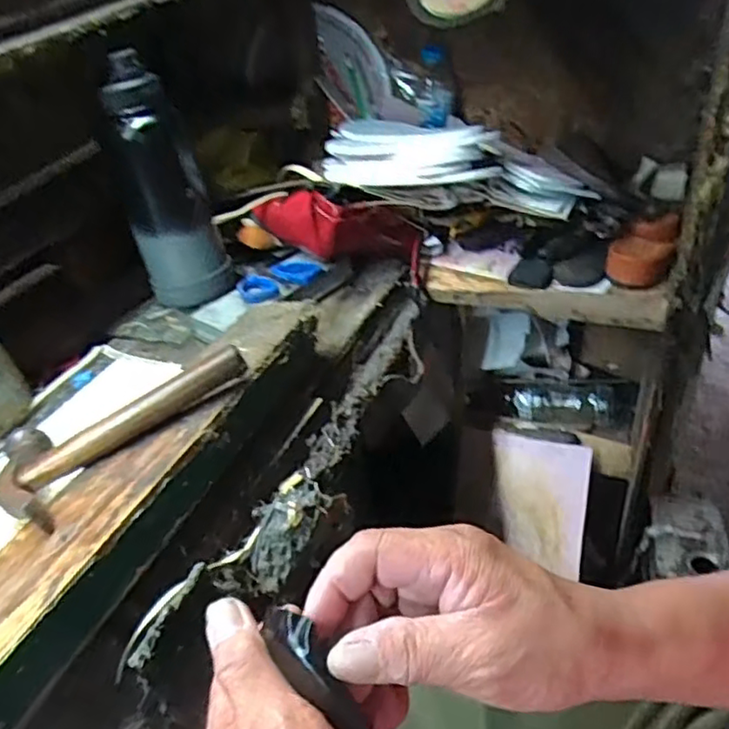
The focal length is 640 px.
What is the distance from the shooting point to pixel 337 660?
26.4 cm

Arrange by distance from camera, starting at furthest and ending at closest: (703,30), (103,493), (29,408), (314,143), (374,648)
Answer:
(314,143)
(703,30)
(29,408)
(103,493)
(374,648)

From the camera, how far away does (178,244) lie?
2.249ft

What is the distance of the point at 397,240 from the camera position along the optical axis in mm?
734

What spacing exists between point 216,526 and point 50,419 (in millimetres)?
241

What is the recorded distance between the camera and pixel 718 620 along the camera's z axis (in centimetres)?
29.6

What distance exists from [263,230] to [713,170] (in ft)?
1.497

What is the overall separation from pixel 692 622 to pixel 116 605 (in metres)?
0.324

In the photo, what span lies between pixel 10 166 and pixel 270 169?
1.194 feet

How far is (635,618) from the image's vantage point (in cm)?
28.3

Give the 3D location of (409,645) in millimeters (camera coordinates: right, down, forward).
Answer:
(18, 114, 260)

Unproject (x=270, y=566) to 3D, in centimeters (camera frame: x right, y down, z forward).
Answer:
(-7.2, 15.3, 48.5)

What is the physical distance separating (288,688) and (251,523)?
0.233 metres

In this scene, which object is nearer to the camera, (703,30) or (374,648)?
(374,648)

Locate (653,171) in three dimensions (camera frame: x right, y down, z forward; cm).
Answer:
(36.3, -24.2, 80.4)

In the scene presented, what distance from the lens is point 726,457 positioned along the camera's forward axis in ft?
4.358

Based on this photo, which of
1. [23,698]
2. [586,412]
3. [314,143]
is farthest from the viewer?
[314,143]

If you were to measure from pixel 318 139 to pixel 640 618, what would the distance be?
845 millimetres

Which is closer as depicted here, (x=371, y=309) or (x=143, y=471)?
(x=143, y=471)

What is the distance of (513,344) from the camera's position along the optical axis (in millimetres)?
850

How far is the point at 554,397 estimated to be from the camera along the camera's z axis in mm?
887

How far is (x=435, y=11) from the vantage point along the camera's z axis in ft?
1.802

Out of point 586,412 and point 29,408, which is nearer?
point 29,408
